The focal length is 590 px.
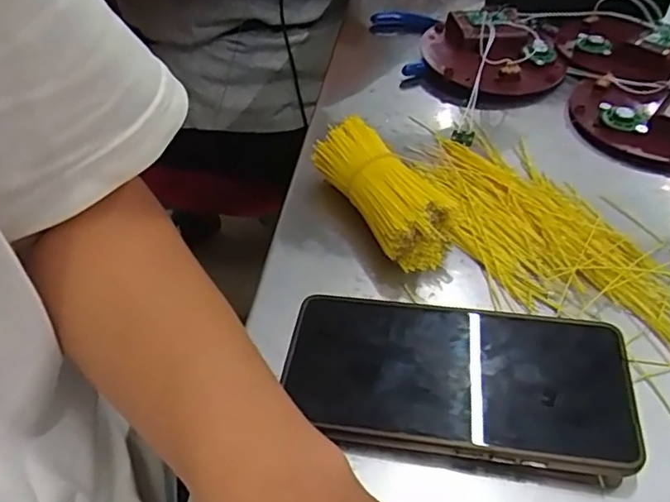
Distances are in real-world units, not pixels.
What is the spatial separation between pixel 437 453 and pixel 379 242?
0.418 ft

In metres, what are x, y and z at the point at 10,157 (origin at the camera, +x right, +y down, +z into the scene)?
(-0.139, -0.040, 0.252)

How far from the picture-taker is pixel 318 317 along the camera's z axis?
0.31 meters

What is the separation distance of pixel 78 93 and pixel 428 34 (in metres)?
0.36

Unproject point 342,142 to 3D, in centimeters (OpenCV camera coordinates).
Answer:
(0.5, -6.9, 37.2)

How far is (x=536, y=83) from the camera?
45.8cm

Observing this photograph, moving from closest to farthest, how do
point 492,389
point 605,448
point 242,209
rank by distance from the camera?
point 605,448 → point 492,389 → point 242,209

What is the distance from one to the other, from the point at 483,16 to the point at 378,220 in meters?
0.25

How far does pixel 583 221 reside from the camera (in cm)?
35.1

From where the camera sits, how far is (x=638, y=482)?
0.851 feet

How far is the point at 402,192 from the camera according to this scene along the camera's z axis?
0.34m

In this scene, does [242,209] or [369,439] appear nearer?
[369,439]

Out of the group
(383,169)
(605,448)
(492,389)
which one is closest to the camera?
(605,448)

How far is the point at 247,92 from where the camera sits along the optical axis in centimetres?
71.4

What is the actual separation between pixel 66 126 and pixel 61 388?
14.8cm

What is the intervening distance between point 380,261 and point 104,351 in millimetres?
159

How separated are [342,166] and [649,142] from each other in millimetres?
217

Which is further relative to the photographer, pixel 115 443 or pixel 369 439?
pixel 115 443

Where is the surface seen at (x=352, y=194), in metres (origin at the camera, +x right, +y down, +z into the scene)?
(0.011, -0.035, 0.367)

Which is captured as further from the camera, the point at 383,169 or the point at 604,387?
the point at 383,169

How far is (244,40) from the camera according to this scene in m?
0.68

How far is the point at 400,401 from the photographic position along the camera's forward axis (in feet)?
0.90

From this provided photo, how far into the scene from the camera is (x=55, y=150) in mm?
263
